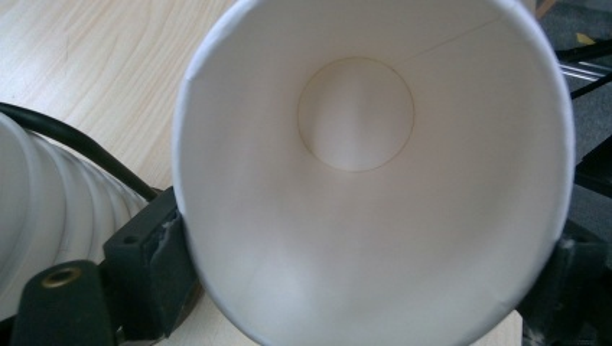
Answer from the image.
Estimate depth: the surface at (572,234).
6.5 cm or so.
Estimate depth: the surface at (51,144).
10.9 cm or so.
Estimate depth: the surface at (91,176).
12.3 cm or so.
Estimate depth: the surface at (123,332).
6.3 cm or so.
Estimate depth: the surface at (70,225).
9.9 cm or so.
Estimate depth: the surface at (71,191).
10.4 cm or so.
